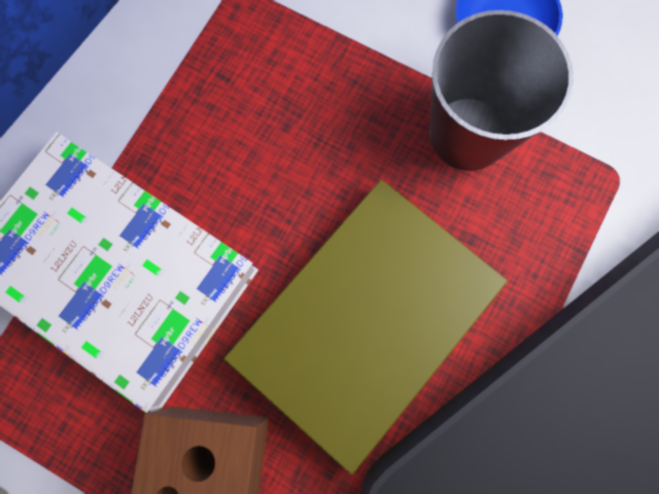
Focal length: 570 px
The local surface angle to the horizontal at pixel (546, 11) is 44 deg.
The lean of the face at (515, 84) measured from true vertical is 8 deg.
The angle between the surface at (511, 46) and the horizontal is 82 deg.
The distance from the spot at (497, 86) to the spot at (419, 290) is 6.9 inches.
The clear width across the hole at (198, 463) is 0.8 inches.
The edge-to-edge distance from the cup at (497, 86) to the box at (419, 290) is 1.9 inches.
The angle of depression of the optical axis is 78 deg.
